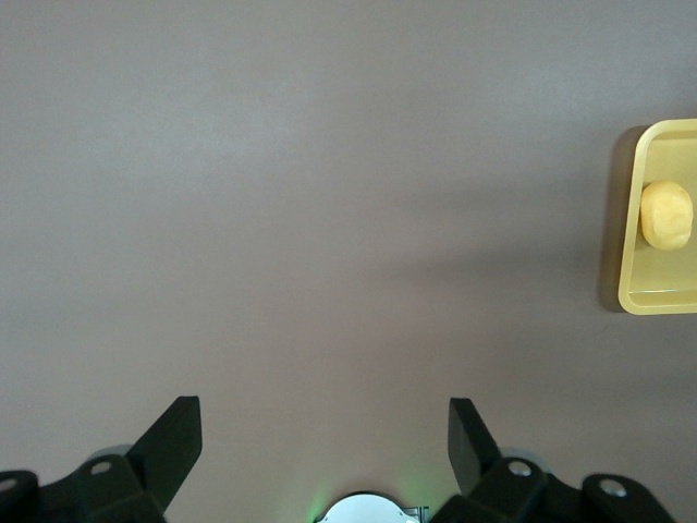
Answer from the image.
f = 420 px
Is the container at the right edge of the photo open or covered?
Open
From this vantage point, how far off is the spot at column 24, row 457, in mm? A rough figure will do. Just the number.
678
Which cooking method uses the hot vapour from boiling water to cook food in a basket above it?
Steaming
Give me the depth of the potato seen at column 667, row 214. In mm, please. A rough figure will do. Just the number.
539
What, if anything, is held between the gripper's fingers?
Nothing
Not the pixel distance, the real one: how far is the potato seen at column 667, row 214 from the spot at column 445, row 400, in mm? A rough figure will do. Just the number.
392
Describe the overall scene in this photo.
A mostly bare, smooth greyish surface fills the view, with a yellow tray holding a rounded, pale yellow object at the right edge. Two black gripper fingers reach in from the bottom corners. Between them, at the bottom edge, is part of a rounded white object with a faint green glow around it.
